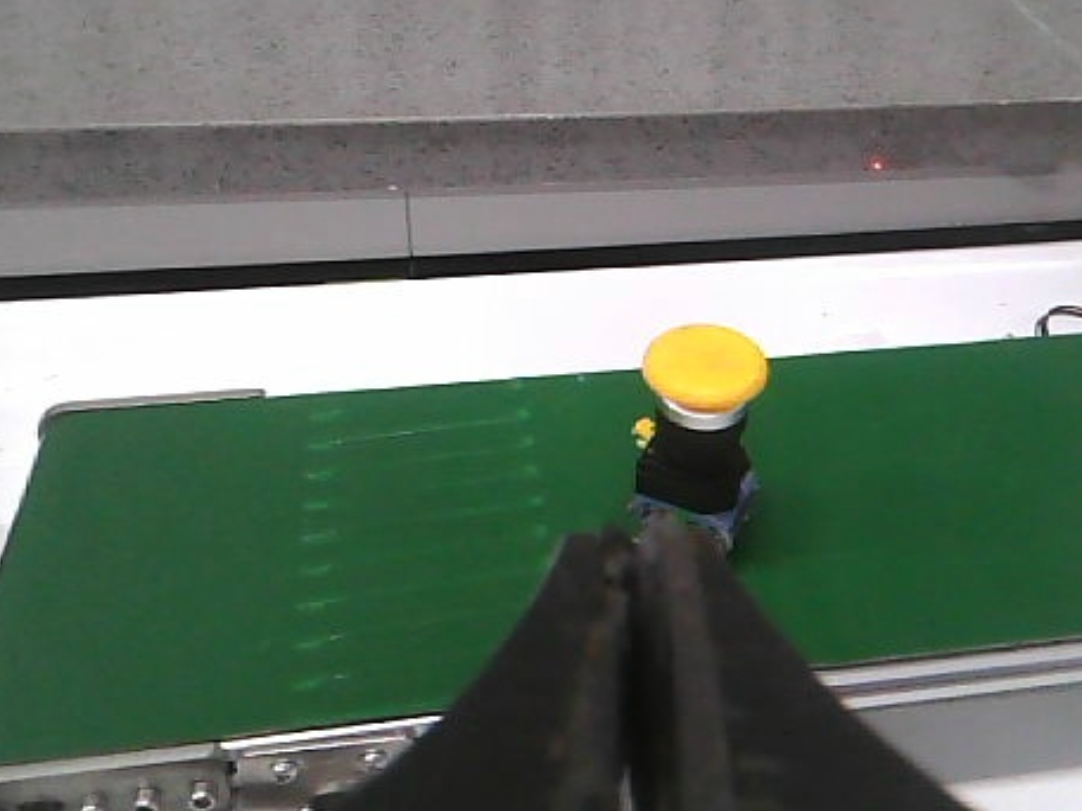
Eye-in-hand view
### camera to the yellow button at (708,368) distance pls
Reply in plain English.
Estimated at 35.0 centimeters.

### Measured side to side, is the yellow button at (708,368) larger than 7.6 centimeters?
no

